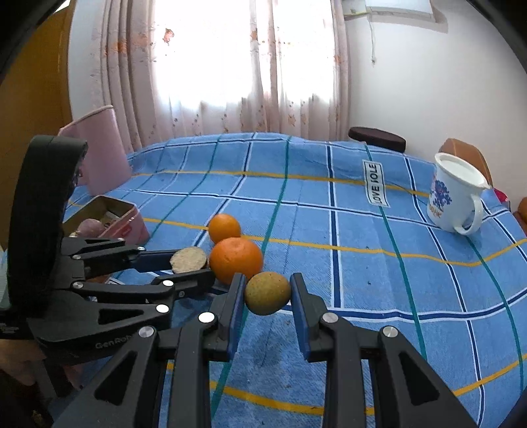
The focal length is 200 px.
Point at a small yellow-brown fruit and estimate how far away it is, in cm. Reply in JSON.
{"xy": [267, 292], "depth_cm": 10.6}
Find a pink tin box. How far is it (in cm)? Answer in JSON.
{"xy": [126, 219], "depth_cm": 20.1}
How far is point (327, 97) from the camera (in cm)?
167.8
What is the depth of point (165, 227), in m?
0.252
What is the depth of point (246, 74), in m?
1.082
